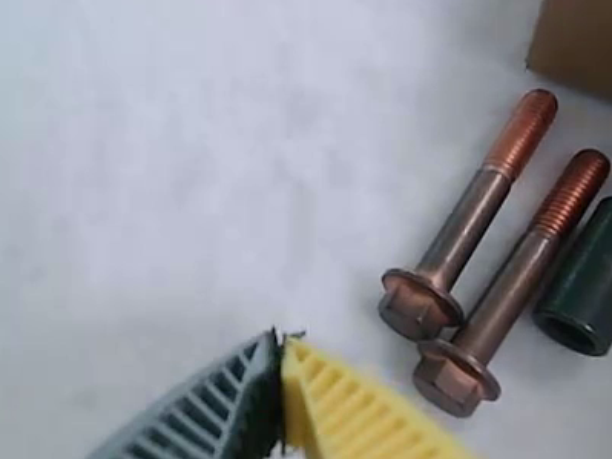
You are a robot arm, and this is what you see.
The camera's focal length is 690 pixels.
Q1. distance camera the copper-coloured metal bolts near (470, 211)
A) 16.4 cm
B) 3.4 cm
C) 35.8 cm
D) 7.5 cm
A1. A

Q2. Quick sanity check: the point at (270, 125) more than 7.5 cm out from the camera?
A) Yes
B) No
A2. A

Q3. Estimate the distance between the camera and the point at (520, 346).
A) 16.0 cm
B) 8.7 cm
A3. A

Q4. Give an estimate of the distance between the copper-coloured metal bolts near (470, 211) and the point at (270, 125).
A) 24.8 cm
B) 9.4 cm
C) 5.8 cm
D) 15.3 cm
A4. C

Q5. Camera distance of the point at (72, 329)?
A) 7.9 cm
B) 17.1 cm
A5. B

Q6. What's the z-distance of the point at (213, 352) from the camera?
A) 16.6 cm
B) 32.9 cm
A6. A

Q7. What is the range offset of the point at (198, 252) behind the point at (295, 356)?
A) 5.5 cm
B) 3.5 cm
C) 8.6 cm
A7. A

